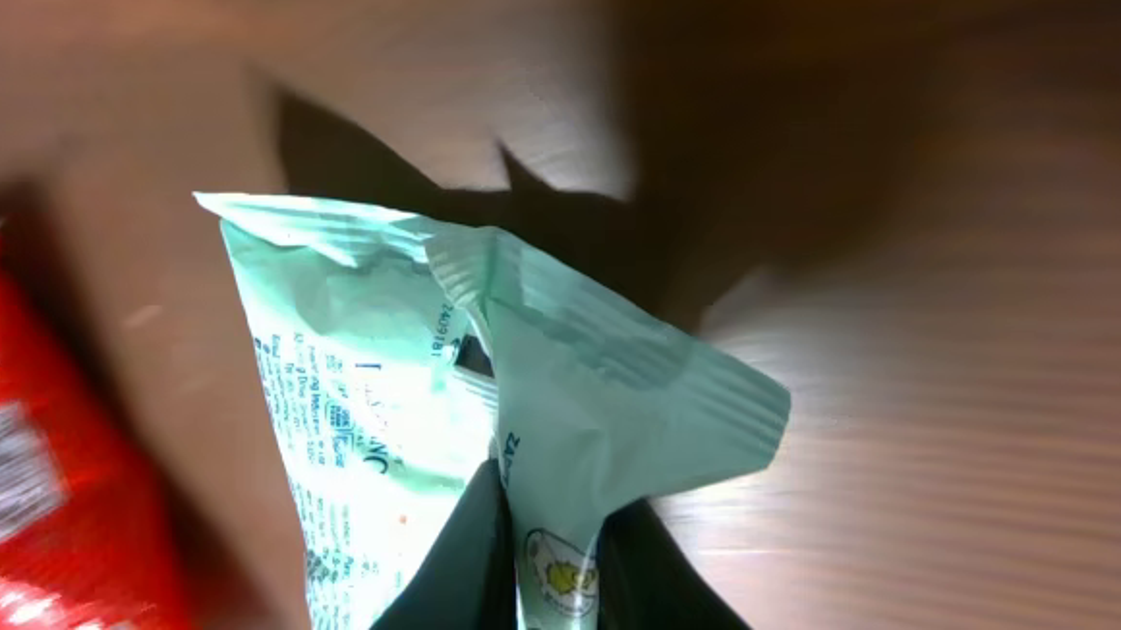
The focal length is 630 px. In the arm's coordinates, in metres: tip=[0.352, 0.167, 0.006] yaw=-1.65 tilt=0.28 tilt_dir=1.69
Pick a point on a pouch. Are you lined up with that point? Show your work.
Pouch: at (377, 416)
Where the gripper would land: (565, 431)
Gap right in the picture ~ -0.024 m
Gap up in the picture ~ 0.013 m
Picture right, in the arm's axes = (cos(yaw), sin(yaw)) = (cos(-1.65), sin(-1.65)) = (-0.079, -0.997)
Picture up, in the arm's axes = (-sin(yaw), cos(yaw)) = (0.997, -0.079)
Move = gap right * picture right + gap up * picture up = -0.024 * (-0.079, -0.997) + 0.013 * (0.997, -0.079) = (0.015, 0.023) m
Target = tip + move = (0.352, 0.167) + (0.015, 0.023) = (0.367, 0.190) m
Distance to move = sqrt(0.015**2 + 0.023**2) = 0.027 m
Lined up (within 0.02 m)? 0.027 >= 0.02, so no
